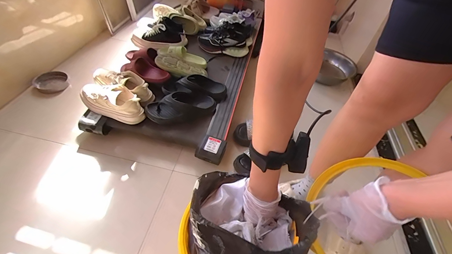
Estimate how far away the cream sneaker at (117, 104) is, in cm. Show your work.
Opposite edges: (80, 92), (146, 117)
Actual size across the view ≈ 27.4 cm
Apparent size = √((146 − 80)² + (117 − 92)²) = 71 px
Focal length ≈ 220 px
Distance = focal length × actual size / apparent size = 220 × 27.4 / 71 = 84.9 cm
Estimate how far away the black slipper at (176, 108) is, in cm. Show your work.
Opposite edges: (145, 113), (215, 100)
Actual size across the view ≈ 28.7 cm
Apparent size = √((215 − 145)² + (113 − 100)²) = 71 px
Distance = focal length × actual size / apparent size = 220 × 28.7 / 71 = 88.9 cm
